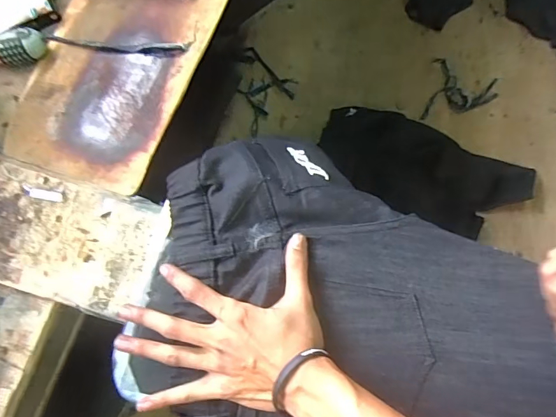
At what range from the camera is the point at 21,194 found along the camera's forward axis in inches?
17.74

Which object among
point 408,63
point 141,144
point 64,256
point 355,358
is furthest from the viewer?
point 408,63

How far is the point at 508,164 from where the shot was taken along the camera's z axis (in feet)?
4.181

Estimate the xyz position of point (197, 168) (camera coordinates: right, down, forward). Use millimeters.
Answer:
(-82, -40, 432)

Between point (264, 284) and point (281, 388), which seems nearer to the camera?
point (281, 388)

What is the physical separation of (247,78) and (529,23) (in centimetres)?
98.2

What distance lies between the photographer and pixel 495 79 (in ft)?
4.482

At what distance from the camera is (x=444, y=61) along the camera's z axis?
1400mm

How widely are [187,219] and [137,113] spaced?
0.521 feet

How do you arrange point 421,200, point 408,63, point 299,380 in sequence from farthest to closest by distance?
point 408,63, point 421,200, point 299,380

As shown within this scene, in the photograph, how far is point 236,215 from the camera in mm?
412

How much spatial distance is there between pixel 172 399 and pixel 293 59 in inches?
50.63

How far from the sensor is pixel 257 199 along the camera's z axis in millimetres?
411

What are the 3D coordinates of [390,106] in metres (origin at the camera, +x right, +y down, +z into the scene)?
(0.373, -0.333, 1.380)

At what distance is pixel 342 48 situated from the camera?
1.445 metres

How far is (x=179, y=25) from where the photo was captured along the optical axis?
52.5 cm

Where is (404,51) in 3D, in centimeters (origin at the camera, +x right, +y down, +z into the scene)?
(42.7, -52.0, 142.1)

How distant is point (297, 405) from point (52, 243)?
0.985ft

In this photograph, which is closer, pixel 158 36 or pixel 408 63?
pixel 158 36

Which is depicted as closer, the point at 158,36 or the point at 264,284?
the point at 264,284

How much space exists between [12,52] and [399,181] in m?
1.010

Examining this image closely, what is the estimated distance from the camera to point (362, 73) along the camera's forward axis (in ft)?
4.659

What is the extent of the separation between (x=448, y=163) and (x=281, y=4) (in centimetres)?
78.0
